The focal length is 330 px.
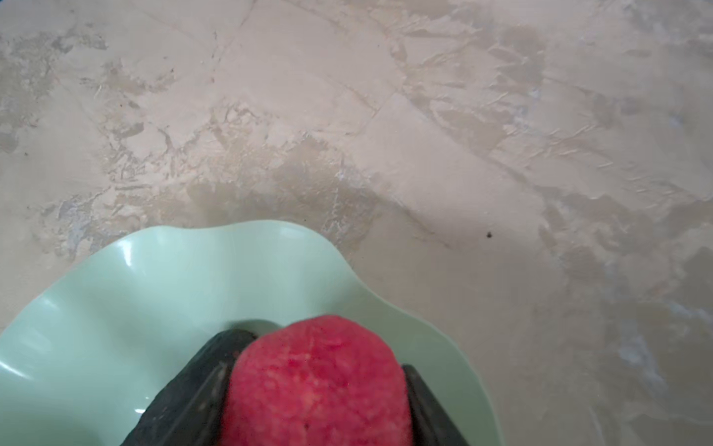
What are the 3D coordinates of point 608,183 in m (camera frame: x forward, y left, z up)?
(0.213, -0.144, 0.023)

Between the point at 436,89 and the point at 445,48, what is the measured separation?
0.113 ft

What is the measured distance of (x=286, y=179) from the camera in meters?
0.217

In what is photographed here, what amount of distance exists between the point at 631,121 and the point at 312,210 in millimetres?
202

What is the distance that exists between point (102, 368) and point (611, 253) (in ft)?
0.888

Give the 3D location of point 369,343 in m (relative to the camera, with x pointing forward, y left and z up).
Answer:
(0.084, -0.003, -0.027)

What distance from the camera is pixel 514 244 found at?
0.665ft

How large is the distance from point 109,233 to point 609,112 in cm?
33.1

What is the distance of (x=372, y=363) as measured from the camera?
0.261 ft

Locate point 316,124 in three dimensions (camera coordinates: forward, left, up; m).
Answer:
(0.229, 0.029, 0.065)

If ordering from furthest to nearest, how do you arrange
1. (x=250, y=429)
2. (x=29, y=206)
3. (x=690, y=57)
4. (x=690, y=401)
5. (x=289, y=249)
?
(x=690, y=57)
(x=29, y=206)
(x=690, y=401)
(x=289, y=249)
(x=250, y=429)

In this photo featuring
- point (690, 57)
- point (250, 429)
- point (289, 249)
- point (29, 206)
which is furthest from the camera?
point (690, 57)

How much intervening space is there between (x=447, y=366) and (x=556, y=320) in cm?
9.5

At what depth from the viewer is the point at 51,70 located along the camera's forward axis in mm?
252

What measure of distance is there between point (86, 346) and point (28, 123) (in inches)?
8.28

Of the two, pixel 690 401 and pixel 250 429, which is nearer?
pixel 250 429

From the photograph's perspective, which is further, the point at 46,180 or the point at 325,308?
the point at 46,180

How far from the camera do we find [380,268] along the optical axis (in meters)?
0.199

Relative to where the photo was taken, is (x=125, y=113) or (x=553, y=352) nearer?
(x=553, y=352)

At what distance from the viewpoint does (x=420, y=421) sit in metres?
0.079

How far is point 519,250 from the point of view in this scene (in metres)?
0.202

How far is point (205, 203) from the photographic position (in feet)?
0.697

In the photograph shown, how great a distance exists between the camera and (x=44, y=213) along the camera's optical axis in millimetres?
212
